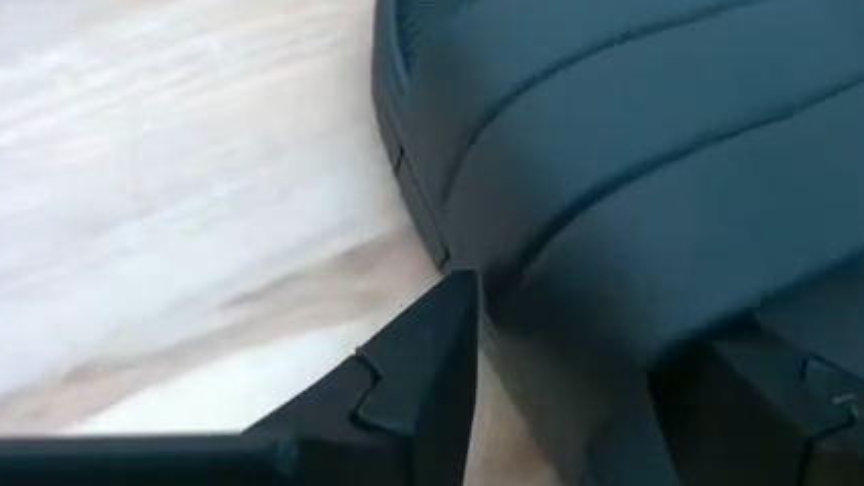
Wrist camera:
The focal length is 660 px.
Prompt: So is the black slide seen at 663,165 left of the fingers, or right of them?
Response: right

